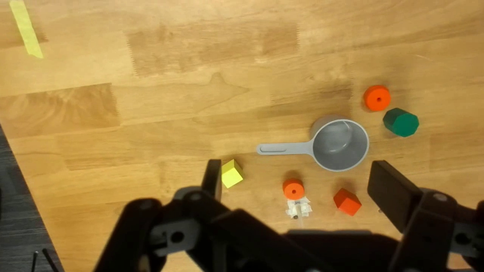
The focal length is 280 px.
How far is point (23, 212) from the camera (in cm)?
151.9
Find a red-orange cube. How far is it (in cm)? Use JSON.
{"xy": [348, 203], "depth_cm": 48.3}
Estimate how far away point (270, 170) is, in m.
0.508
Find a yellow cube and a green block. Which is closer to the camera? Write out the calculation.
Yellow cube: at (231, 174), depth ≈ 48.2 cm
Green block: at (403, 123), depth ≈ 42.7 cm
Compare the depths: 42.7 < 48.2
Closer: green block
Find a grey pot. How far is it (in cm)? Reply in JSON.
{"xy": [340, 145], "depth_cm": 48.1}
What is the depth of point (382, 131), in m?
0.472
